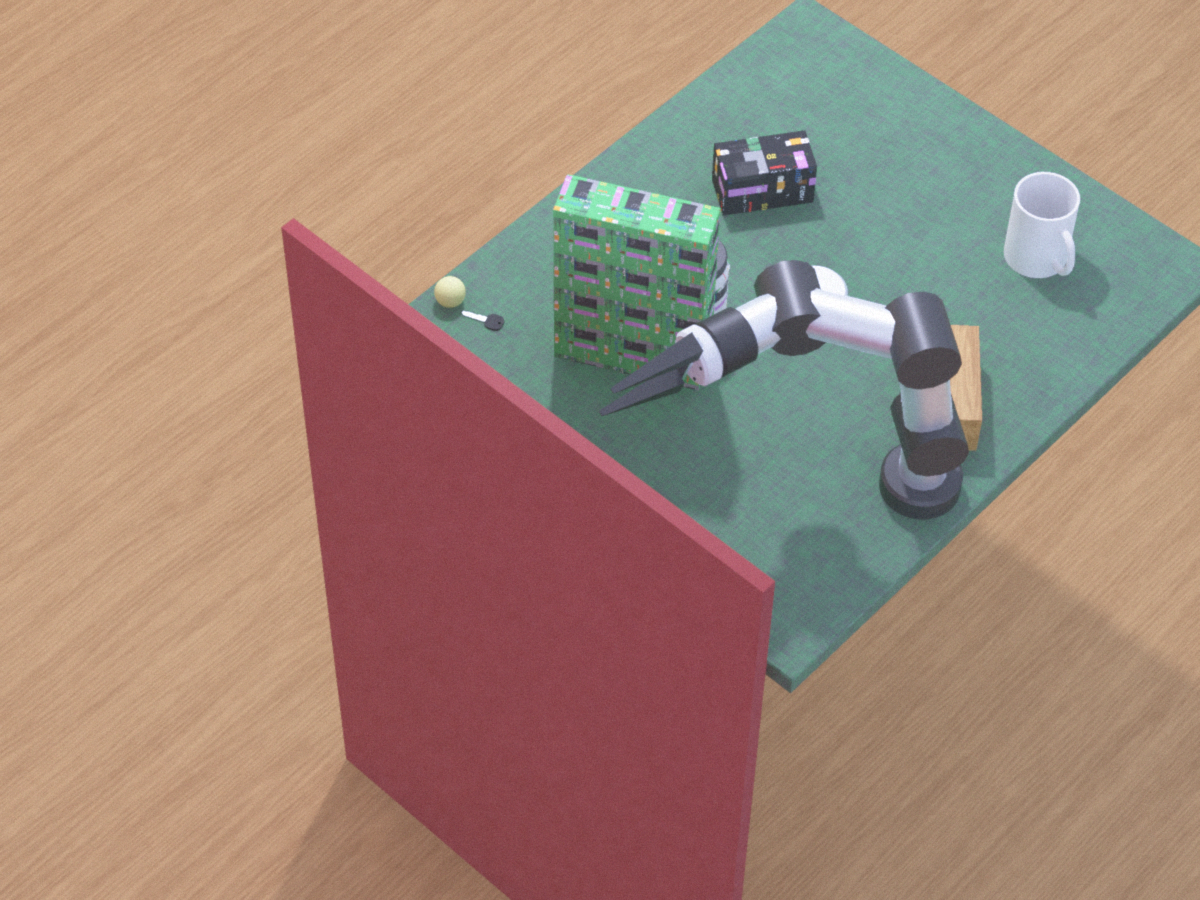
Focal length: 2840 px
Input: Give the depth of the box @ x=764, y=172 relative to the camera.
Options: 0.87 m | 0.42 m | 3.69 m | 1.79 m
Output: 3.69 m
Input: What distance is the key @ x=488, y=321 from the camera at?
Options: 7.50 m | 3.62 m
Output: 3.62 m
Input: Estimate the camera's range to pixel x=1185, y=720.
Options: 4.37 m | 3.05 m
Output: 4.37 m
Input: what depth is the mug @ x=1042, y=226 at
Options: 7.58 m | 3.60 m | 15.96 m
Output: 3.60 m
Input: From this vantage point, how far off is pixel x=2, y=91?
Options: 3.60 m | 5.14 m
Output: 5.14 m
